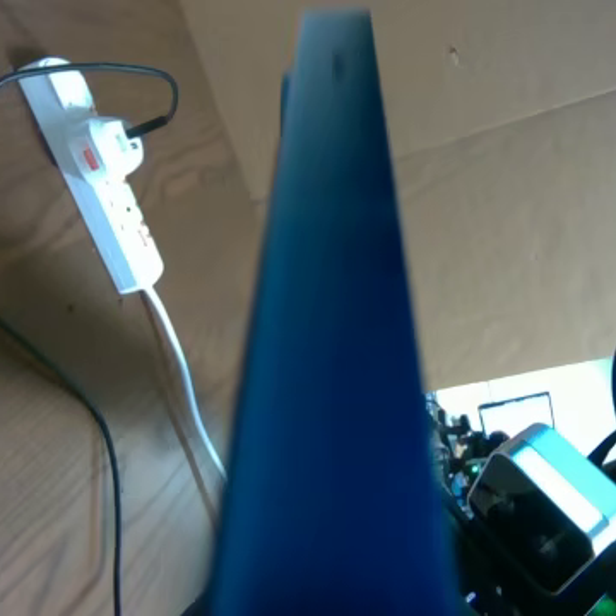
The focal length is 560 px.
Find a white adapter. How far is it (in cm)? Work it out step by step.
Location: (98, 154)
Edges: (60, 72), (158, 277)
Apparent size = √((158 − 60)² + (277 − 72)²) = 227 px
Physical size ≈ 19.0 cm
Depth = focal length × physical size / apparent size = 560 × 19.0 / 227 = 46.9 cm
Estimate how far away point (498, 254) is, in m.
0.847
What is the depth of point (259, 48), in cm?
81.9
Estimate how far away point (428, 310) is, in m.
0.903
